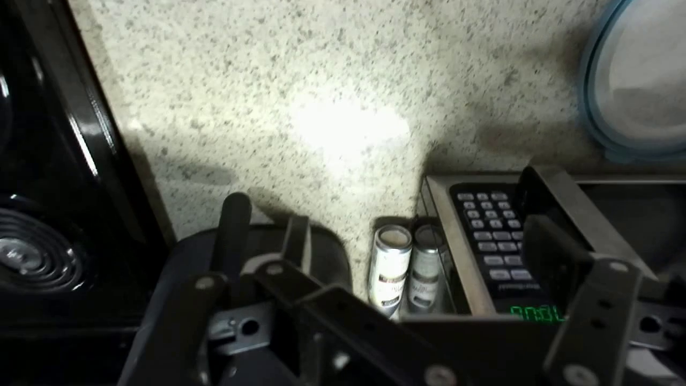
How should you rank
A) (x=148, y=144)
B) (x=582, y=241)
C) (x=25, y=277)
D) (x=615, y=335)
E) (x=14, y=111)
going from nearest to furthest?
(x=615, y=335), (x=582, y=241), (x=14, y=111), (x=148, y=144), (x=25, y=277)

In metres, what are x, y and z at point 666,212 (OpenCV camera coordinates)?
(0.358, 0.020, 0.438)

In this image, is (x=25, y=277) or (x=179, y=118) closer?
(x=179, y=118)

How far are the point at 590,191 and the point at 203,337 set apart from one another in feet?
1.622

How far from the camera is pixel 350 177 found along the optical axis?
493 millimetres

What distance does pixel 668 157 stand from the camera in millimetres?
486

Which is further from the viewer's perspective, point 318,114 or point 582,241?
point 318,114

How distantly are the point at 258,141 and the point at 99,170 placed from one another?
17.1 cm

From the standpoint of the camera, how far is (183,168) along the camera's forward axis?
47.5cm

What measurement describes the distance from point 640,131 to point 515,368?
520mm

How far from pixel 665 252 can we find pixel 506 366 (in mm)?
420

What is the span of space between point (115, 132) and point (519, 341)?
465 mm

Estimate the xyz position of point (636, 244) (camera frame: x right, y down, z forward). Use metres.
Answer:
(0.295, 0.052, 0.399)

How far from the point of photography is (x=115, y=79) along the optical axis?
0.407 m

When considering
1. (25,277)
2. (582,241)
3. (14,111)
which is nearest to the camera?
(582,241)

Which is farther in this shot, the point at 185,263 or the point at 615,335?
the point at 185,263

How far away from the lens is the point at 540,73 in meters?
0.427

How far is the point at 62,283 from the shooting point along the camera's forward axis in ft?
1.674

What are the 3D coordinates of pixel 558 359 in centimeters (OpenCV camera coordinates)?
(3.9, 3.1, 7.3)

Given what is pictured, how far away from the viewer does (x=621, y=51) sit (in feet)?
1.371

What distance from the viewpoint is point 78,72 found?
381mm

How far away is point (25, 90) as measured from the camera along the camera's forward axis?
36.1 cm
